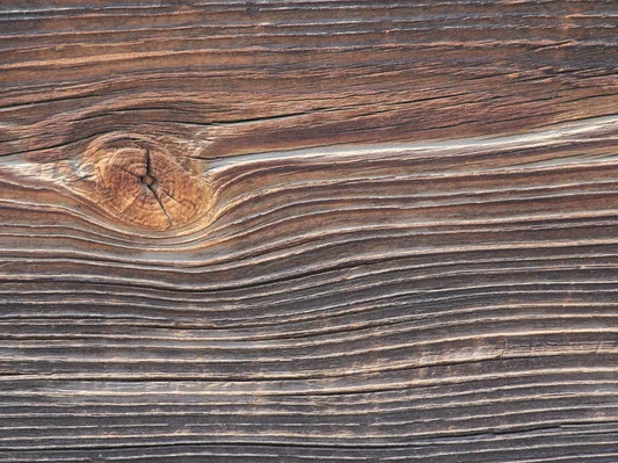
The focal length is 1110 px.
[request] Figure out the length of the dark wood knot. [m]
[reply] I make the dark wood knot about 0.035 m.
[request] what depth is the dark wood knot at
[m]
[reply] Roughly 0.287 m.
